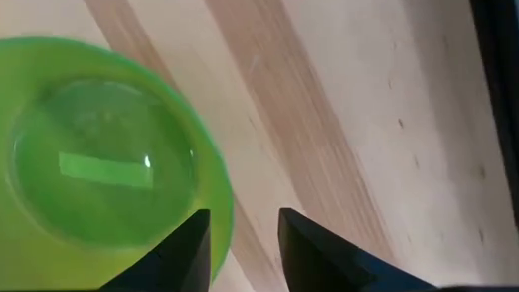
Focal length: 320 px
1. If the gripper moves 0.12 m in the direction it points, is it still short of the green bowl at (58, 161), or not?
Nope
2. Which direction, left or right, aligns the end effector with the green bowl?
Left
